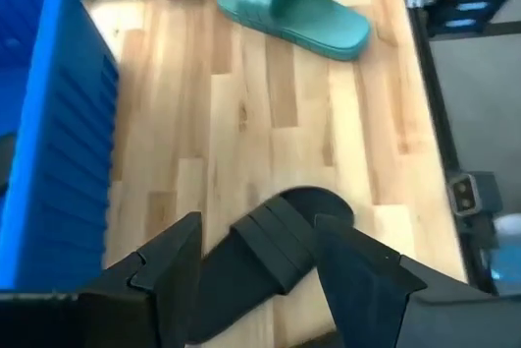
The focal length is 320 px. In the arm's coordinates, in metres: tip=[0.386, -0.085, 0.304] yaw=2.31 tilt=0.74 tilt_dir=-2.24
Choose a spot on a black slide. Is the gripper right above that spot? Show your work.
Black slide: pixel (277, 244)
Going straight down, the gripper lands at: (281, 278)
Error right in the image ≈ -0.003 m
Error up in the image ≈ 0.037 m
Image right, in the arm's axes = (cos(yaw), sin(yaw)) = (cos(2.31), sin(2.31)) = (-0.674, 0.739)
Image up, in the arm's axes = (-sin(yaw), cos(yaw)) = (-0.739, -0.674)
Move = error right · image right + error up · image up = -0.003 · (-0.674, 0.739) + 0.037 · (-0.739, -0.674) = (-0.025, -0.027) m
Target = tip + move = (0.386, -0.085) + (-0.025, -0.027) = (0.361, -0.112) m
Distance to move = √((-0.025)² + (-0.027)²) = 0.037 m
Lined up (within 0.02 m)? 0.037 ≥ 0.02, so no
